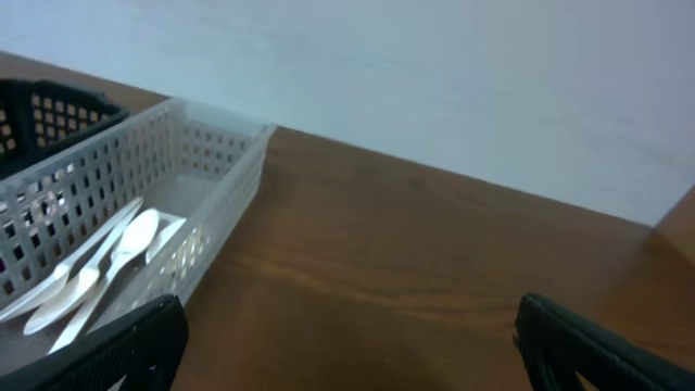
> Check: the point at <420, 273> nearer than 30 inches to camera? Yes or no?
yes
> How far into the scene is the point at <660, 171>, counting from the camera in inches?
approx. 23.4 inches
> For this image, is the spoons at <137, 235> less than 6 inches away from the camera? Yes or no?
no
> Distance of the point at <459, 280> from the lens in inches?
approx. 15.2 inches
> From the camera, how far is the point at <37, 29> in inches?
approx. 23.1 inches
